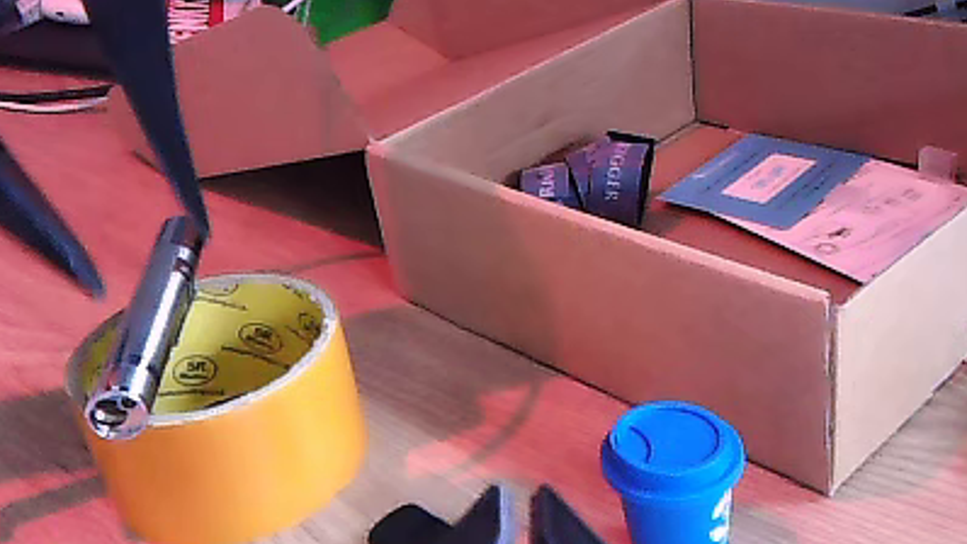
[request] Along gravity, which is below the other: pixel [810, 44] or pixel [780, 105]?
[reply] pixel [780, 105]
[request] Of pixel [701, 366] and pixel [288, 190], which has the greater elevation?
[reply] pixel [701, 366]
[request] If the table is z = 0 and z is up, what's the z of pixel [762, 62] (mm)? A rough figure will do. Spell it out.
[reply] thirty-six millimetres
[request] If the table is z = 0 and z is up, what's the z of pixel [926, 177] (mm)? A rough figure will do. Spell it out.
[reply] zero millimetres
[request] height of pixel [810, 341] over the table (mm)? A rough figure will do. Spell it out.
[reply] fifty-five millimetres
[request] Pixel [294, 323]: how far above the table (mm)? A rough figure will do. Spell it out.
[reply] thirty-five millimetres
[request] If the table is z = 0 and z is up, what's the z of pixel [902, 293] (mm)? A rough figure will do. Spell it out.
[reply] fifty-two millimetres
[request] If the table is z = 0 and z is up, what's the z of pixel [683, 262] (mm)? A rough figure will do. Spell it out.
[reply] sixty-six millimetres
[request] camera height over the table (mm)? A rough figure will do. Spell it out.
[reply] two hundred thirty millimetres
